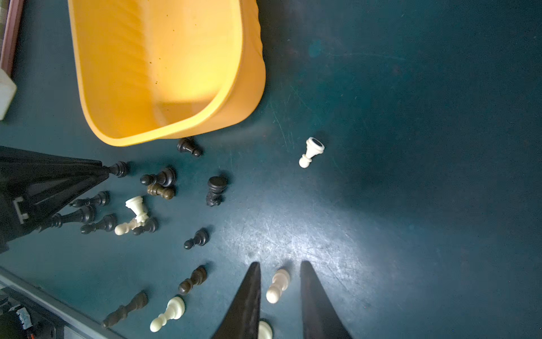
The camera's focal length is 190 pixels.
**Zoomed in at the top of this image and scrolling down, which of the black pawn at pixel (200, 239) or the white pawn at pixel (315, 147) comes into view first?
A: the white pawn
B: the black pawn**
A

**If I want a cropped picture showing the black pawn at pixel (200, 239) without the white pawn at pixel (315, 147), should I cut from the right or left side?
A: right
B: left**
A

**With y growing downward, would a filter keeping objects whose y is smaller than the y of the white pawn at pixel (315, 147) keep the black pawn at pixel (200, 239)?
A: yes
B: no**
B

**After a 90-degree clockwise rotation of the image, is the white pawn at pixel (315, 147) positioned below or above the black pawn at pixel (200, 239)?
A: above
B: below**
B

